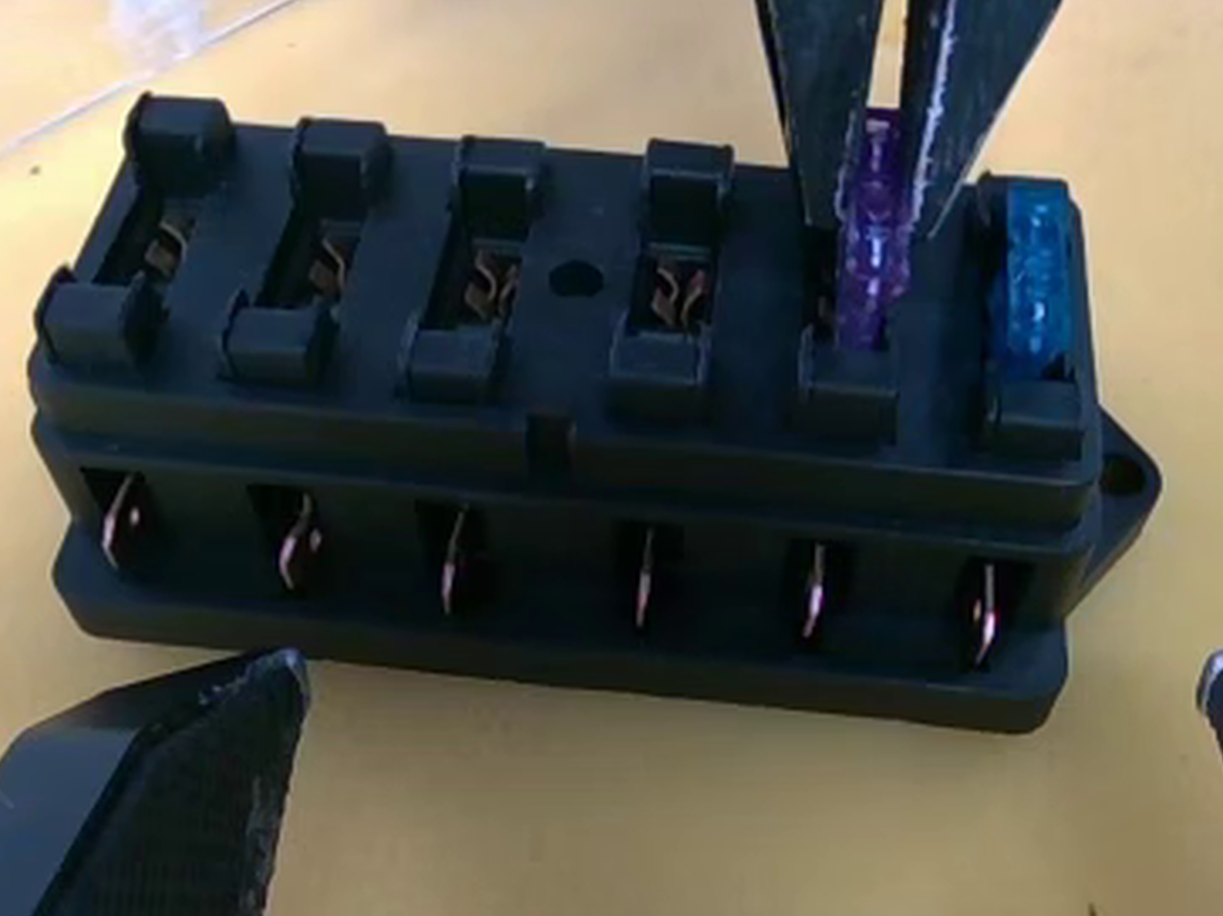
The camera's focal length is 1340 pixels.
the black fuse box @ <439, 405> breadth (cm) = 5.0
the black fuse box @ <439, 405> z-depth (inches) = 4.5
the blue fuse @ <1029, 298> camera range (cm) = 11.2
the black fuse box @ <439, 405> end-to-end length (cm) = 10.7
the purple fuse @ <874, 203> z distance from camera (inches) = 4.4
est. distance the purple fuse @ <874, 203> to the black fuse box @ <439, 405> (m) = 0.040
